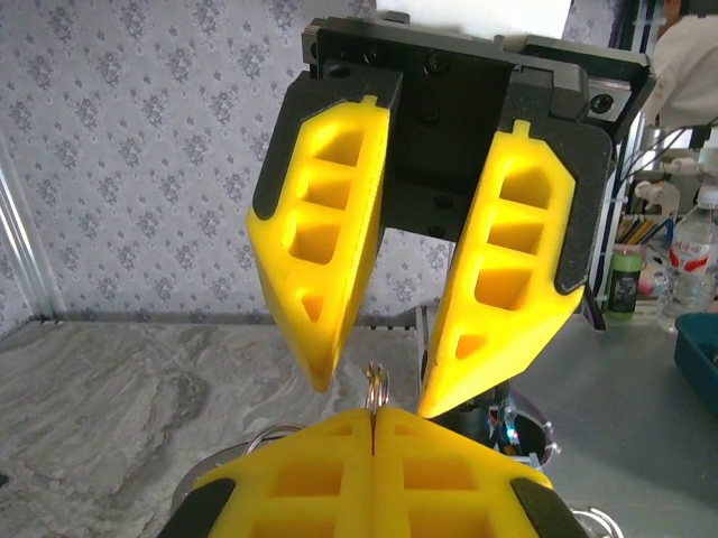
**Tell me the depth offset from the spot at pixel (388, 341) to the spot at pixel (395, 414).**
About -24.5 inches

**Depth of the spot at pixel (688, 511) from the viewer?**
About 16.5 inches

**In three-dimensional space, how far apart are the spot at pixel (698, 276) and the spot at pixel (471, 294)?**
About 28.2 inches

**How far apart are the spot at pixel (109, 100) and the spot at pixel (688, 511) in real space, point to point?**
About 36.7 inches

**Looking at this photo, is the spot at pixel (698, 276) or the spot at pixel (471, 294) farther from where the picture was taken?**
The spot at pixel (698, 276)

